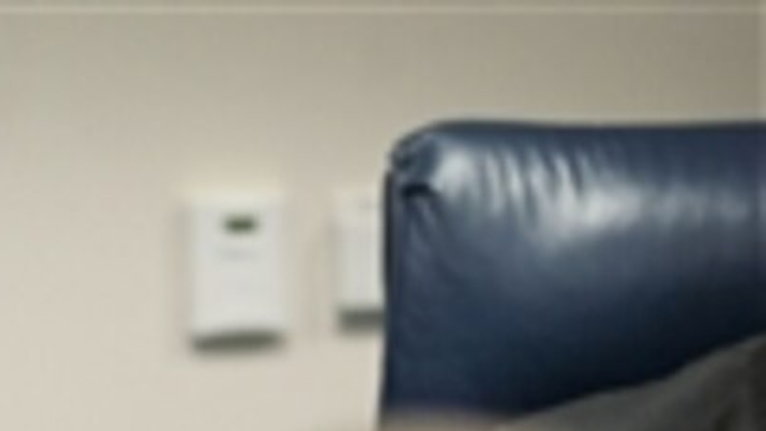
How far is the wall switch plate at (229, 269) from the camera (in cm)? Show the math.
Opposite edges: (234, 192), (237, 348)
Real size ≈ 15.4 cm
Apparent size = √((237 − 234)² + (348 − 192)²) = 156 px
Focal length ≈ 8180 px
Distance from the camera = focal length × real size / apparent size = 8180 × 15.4 / 156 = 807.5 cm
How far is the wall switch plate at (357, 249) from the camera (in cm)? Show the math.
Opposite edges: (358, 187), (357, 327)
Real size ≈ 13.8 cm
Apparent size = √((358 − 357)² + (327 − 187)²) = 140 px
Distance from the camera = focal length × real size / apparent size = 8180 × 13.8 / 140 = 806.3 cm
